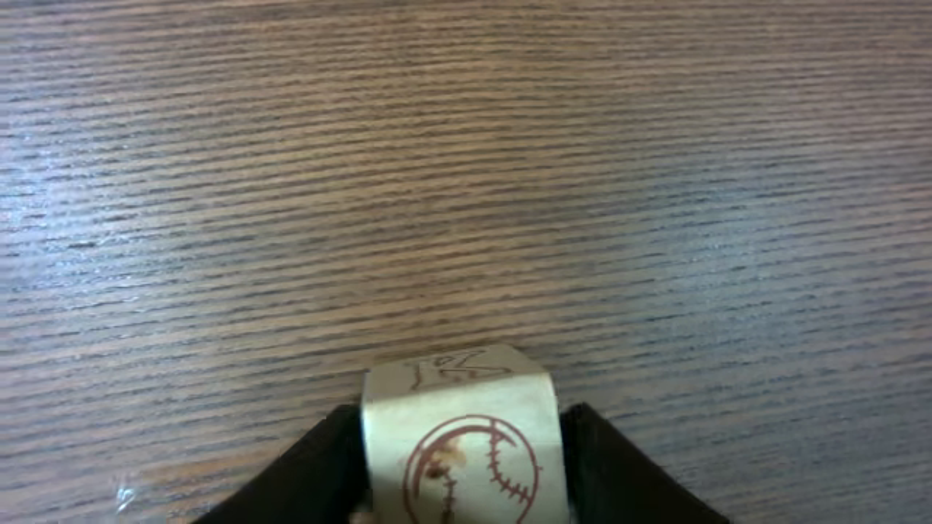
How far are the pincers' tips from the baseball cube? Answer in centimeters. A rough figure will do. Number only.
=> 2
